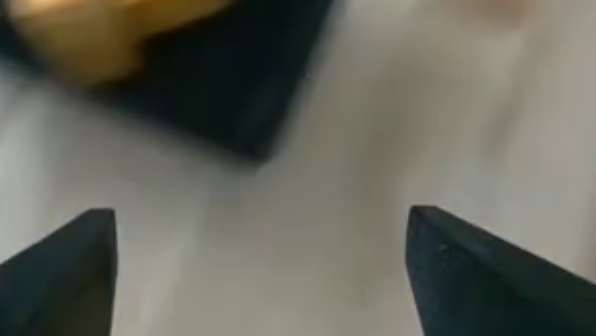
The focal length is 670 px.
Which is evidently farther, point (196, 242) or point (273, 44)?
point (273, 44)

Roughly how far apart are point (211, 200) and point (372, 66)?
0.085 meters

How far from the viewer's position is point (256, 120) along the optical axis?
10.16 inches

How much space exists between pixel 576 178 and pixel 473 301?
19.7 centimetres

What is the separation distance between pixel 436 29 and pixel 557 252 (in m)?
0.098

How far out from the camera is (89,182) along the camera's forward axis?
252mm

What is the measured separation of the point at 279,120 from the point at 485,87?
86mm

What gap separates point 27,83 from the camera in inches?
10.31

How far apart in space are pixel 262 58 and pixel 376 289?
0.327 ft

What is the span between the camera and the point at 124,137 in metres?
0.259

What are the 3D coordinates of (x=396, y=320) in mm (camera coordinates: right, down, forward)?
(34, 54, 247)

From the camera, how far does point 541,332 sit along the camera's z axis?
0.076 metres

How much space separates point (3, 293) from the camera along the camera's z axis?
2.80 inches

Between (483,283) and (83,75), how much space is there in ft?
0.677

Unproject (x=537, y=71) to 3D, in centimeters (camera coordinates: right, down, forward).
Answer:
(9.5, -4.0, 28.1)

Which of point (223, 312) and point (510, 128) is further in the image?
point (510, 128)

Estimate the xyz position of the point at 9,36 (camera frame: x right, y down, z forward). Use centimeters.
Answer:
(-12.1, -5.5, 26.5)

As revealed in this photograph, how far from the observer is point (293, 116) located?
0.876 ft

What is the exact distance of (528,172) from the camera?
10.51 inches

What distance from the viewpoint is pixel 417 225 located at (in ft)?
0.350
